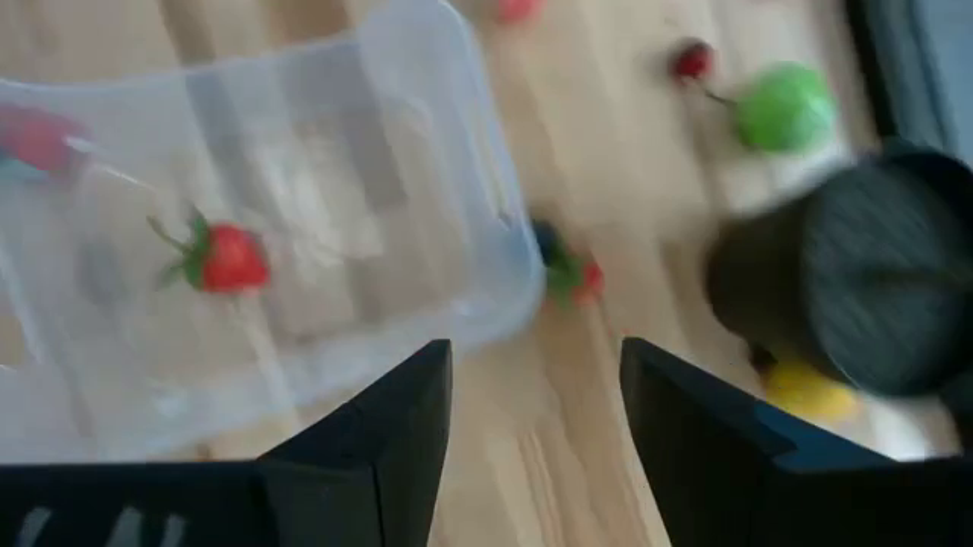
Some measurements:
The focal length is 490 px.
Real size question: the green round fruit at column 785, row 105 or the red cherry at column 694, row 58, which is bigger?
the green round fruit
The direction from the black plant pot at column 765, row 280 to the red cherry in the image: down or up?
up
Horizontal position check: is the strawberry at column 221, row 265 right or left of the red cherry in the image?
left
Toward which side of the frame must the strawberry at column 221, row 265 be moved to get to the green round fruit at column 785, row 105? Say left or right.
right
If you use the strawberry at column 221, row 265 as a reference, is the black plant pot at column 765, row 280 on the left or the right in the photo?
right
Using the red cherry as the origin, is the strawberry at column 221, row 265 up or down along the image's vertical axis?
down
